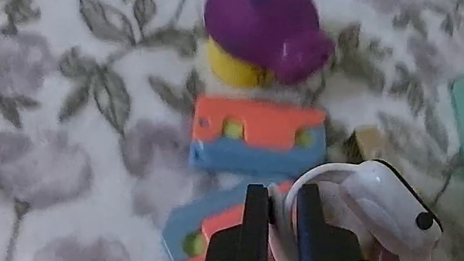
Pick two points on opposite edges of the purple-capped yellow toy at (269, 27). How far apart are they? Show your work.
True size ≈ 5.9 cm
Opposite edges: (206, 31), (319, 24)
Size in the image = √((319 - 206)² + (31 - 24)²) = 113 px
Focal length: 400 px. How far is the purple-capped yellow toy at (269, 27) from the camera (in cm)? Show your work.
Depth = focal length × true size / size in the image = 400 × 5.9 / 113 = 20.9 cm
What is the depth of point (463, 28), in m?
0.324
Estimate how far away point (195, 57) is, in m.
0.240
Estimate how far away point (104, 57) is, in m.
0.221
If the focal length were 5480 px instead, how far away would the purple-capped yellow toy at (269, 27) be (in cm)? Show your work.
Depth = focal length × true size / size in the image = 5480 × 5.9 / 113 = 286.1 cm
